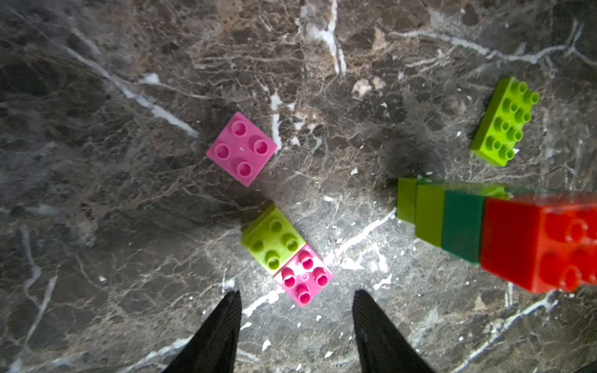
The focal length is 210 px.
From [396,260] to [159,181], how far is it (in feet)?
0.632

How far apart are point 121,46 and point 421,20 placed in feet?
0.699

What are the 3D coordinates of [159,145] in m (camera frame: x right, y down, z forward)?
(-0.087, -0.022, 0.137)

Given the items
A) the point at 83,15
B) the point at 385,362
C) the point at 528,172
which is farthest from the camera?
the point at 528,172

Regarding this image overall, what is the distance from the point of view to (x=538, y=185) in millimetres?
203

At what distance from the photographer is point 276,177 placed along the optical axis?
0.503 ft

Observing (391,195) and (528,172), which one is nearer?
(391,195)

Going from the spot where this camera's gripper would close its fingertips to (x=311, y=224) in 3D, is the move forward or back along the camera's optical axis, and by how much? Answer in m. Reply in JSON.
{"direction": "forward", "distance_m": 0.067}

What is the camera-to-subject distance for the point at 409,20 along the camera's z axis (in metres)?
0.162

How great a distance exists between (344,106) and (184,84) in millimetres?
112

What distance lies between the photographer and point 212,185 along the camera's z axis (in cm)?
14.5

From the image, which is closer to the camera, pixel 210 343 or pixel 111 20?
pixel 210 343

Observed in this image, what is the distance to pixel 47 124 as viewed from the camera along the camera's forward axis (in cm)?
12.4

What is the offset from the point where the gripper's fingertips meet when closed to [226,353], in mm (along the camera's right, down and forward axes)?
(-23, 5, -23)

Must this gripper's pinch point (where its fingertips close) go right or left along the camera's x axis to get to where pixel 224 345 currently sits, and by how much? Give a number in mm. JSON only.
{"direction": "left", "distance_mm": 23}

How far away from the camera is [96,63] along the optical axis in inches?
4.97

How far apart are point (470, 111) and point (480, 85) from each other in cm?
2.3

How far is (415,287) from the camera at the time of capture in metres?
0.187

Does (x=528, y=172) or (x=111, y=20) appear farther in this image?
(x=528, y=172)

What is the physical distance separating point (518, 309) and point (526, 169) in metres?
0.135

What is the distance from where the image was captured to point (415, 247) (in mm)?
183

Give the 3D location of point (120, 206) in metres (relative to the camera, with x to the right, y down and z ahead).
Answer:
(-0.112, 0.015, 0.136)

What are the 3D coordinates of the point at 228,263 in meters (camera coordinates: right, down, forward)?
(-0.047, 0.056, 0.153)

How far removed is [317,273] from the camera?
0.469ft

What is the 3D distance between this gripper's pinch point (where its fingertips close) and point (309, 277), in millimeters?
52

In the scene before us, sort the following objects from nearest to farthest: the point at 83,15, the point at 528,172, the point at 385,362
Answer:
the point at 385,362, the point at 83,15, the point at 528,172

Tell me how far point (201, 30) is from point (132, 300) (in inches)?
6.89
